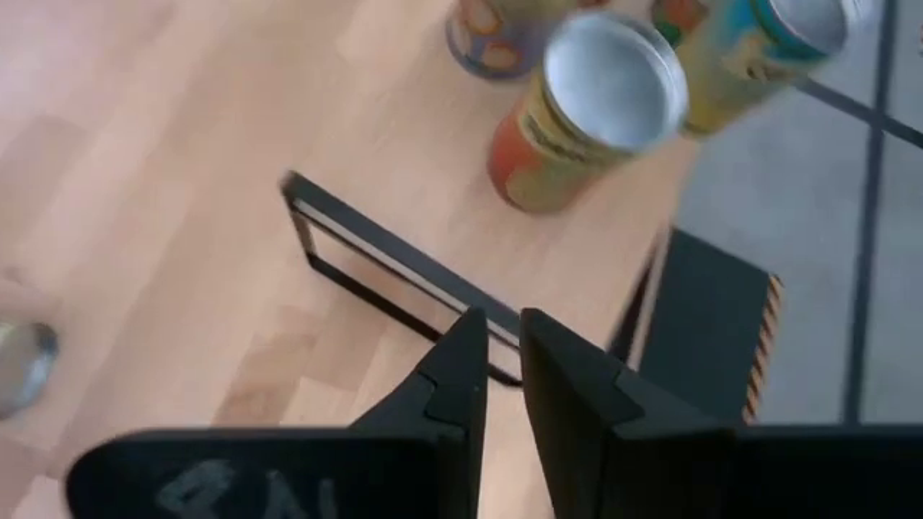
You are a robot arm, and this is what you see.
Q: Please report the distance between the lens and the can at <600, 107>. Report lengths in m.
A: 0.205
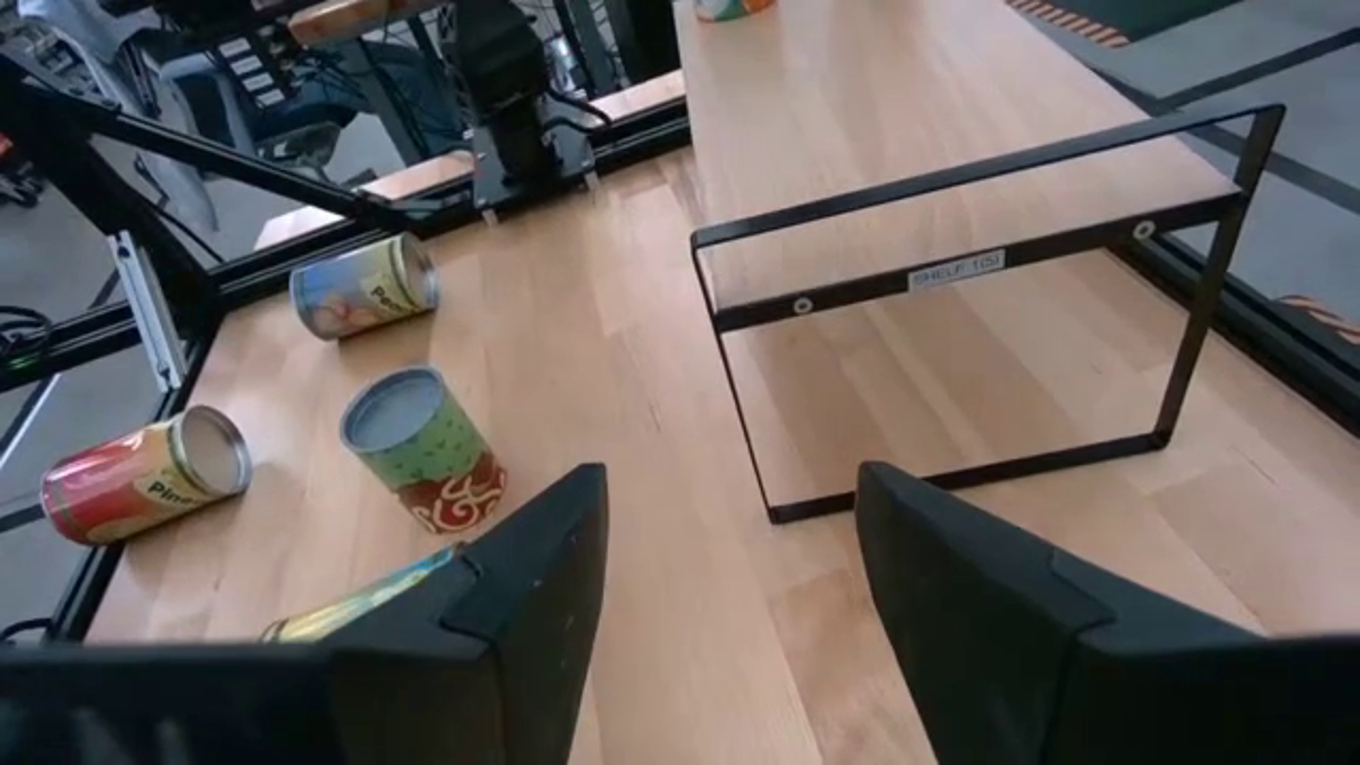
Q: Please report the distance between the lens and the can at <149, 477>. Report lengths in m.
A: 0.455
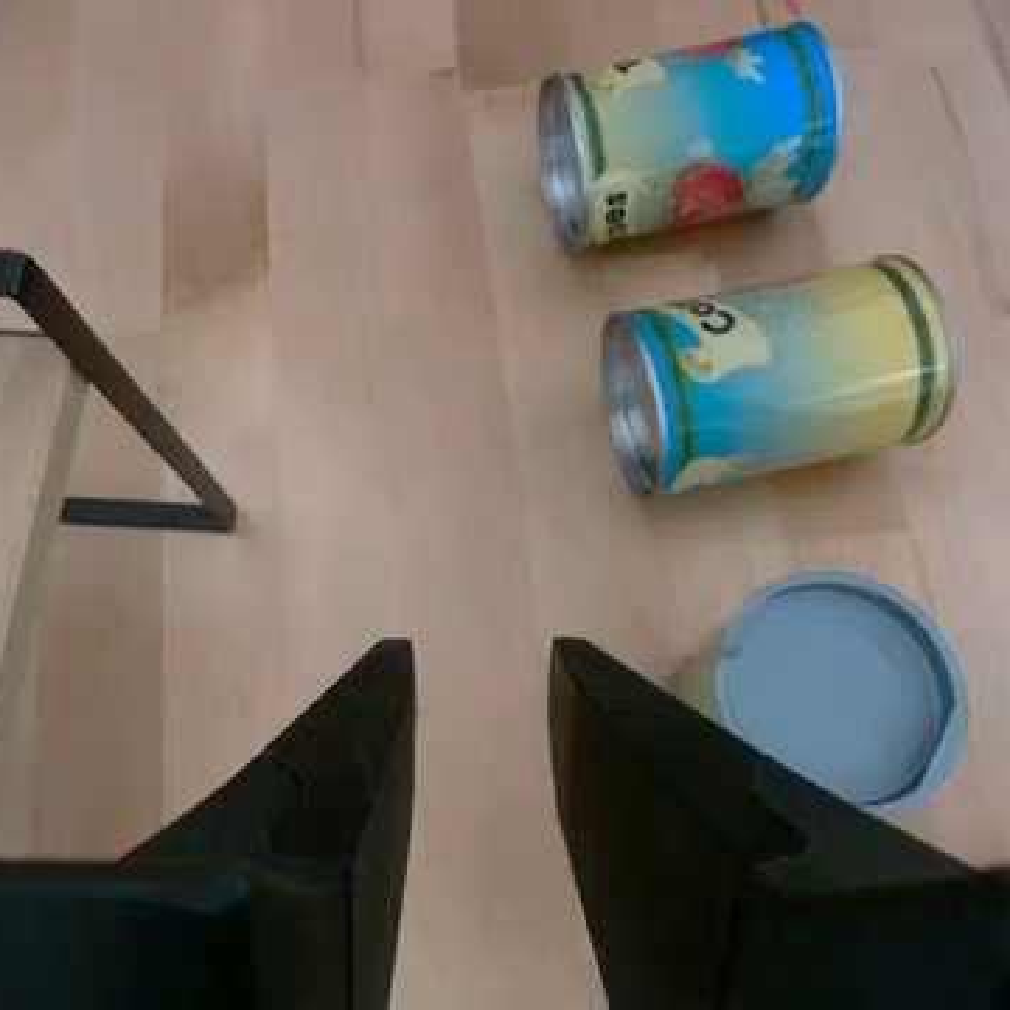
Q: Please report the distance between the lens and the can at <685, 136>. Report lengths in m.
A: 0.332
